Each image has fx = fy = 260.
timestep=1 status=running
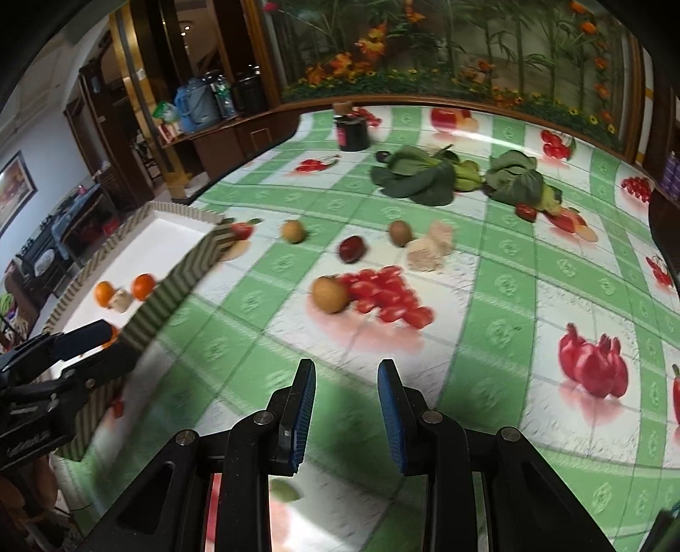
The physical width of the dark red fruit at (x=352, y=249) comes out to 3 cm.
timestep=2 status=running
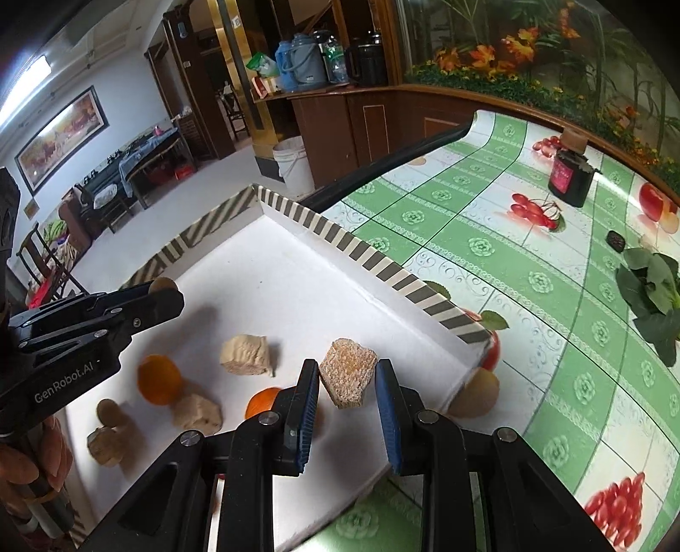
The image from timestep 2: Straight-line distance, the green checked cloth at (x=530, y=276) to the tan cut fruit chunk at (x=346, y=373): 16 cm.
